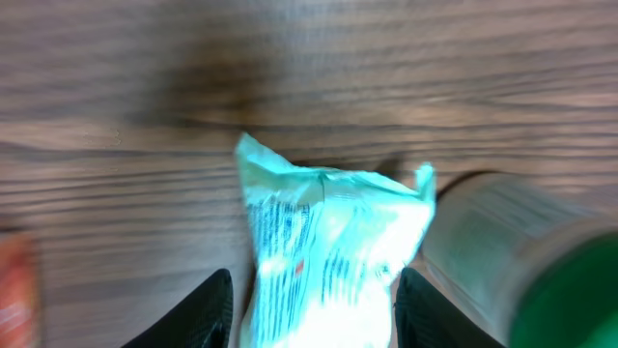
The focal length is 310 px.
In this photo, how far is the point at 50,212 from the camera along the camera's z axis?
0.402ft

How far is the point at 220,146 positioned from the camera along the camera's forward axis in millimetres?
126

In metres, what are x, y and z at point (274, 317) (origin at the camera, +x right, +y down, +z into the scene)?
(-0.013, 0.054, 0.117)

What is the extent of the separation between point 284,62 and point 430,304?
95mm

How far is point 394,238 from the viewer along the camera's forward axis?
0.117 m

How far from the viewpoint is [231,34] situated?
11.3 cm

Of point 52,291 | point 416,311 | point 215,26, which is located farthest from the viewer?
point 52,291

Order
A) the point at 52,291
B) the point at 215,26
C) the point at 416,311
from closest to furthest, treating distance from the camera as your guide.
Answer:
the point at 416,311 < the point at 215,26 < the point at 52,291

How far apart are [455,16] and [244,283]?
150 millimetres

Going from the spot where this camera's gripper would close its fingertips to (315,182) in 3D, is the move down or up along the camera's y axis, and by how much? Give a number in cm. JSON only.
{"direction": "up", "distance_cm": 3.1}

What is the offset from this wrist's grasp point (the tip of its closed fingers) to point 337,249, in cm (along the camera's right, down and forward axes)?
(1.1, -0.6, 1.9)

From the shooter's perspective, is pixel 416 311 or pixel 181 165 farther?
pixel 181 165

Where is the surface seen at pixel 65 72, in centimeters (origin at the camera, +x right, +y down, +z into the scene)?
(-8.4, -3.5, 10.7)

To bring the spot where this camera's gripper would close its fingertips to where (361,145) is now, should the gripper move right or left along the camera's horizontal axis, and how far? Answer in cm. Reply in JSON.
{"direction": "right", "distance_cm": 2.4}

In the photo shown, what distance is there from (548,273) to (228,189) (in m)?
0.120

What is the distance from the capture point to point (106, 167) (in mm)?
121

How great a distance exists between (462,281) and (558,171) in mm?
90

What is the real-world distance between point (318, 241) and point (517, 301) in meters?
0.070

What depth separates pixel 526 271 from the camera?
4.18 inches

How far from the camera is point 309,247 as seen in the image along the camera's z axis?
0.112m

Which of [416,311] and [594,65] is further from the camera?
[594,65]

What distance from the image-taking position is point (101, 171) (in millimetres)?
121

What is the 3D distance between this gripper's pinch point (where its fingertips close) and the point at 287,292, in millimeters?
24

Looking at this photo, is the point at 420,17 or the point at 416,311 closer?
the point at 416,311

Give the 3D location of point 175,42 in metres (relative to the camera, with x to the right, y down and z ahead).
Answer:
(-0.048, -0.047, 0.110)

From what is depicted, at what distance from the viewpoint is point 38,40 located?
0.103 meters

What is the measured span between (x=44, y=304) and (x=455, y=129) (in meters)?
0.199
